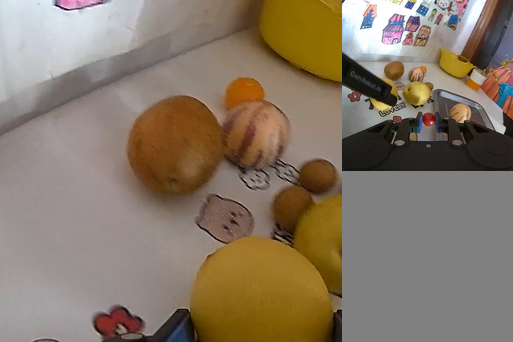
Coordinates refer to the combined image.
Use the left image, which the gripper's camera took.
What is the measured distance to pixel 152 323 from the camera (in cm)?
16.4

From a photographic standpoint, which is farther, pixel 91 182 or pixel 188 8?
pixel 188 8

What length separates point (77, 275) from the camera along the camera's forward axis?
6.73 inches

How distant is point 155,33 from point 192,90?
0.197 feet

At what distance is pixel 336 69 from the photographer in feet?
1.45

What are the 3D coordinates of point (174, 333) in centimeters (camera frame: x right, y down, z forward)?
(0.0, 4.7, 11.0)

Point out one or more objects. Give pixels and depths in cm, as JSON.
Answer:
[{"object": "big yellow citrus", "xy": [262, 310], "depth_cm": 11.5}]

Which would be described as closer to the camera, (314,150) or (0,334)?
(0,334)

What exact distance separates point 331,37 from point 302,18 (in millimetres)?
40

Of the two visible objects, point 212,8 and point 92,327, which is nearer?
point 92,327

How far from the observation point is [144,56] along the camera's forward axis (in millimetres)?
332

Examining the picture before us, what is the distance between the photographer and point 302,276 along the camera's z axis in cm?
12.1

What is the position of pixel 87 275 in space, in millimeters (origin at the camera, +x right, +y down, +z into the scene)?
(-39, 45, 173)

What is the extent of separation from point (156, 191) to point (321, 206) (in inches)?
3.43

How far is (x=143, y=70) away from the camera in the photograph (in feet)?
1.11

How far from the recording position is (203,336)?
125mm

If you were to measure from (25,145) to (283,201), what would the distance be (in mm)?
156

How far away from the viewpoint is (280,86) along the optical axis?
41.1cm
